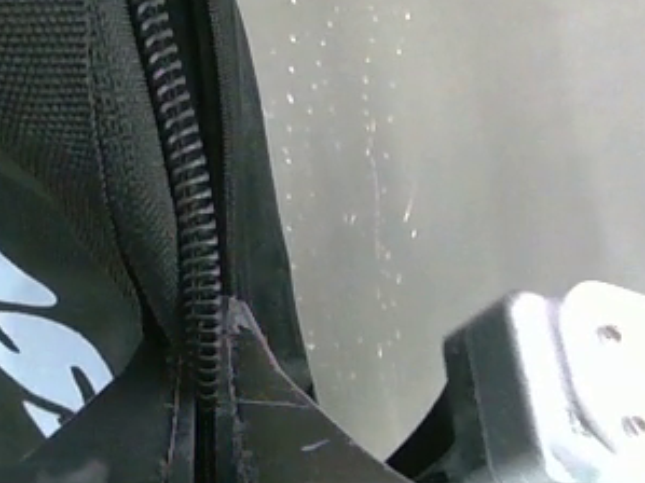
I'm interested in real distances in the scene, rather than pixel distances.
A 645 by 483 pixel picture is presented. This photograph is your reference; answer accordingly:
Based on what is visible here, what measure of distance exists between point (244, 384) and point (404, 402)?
0.306 metres

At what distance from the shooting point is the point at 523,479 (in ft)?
0.547

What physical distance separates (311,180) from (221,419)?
25.9 cm

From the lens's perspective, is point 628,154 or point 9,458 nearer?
point 9,458

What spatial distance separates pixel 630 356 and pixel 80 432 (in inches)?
4.99

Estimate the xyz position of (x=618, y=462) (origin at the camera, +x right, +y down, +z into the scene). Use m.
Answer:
(0.053, 0.040, 0.164)

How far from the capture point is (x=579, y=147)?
479 mm

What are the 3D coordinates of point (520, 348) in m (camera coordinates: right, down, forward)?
(0.038, 0.021, 0.172)

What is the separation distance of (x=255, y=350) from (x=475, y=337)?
79 millimetres

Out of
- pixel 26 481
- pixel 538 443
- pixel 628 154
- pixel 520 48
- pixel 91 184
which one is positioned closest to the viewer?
pixel 26 481

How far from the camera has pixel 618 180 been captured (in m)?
0.508

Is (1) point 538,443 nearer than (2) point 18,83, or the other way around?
(2) point 18,83

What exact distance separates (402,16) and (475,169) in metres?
0.086

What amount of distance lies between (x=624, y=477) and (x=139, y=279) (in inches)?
3.97

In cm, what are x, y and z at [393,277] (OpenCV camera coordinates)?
(3.1, 1.6, 38.8)

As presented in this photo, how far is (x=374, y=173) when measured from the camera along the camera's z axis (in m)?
0.373

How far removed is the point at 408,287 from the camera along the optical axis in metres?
0.395

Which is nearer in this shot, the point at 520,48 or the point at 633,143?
the point at 520,48

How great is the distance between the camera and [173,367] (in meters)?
0.108

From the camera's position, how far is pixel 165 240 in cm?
11.0

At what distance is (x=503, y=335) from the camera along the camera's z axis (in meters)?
0.176

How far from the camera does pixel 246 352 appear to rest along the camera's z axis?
11.6cm

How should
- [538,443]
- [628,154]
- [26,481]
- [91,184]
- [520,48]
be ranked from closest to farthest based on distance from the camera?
[26,481], [91,184], [538,443], [520,48], [628,154]
